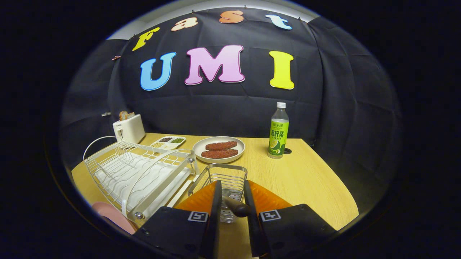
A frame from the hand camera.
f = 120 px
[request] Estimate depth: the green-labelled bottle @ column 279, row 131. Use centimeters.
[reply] 34.3 centimeters, roughly.
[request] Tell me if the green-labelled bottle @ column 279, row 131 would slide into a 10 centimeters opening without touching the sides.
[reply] yes
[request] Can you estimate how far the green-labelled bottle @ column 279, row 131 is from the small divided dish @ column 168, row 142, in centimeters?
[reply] Around 46.5 centimeters.
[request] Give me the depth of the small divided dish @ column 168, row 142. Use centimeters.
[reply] Approximately 48.4 centimeters.
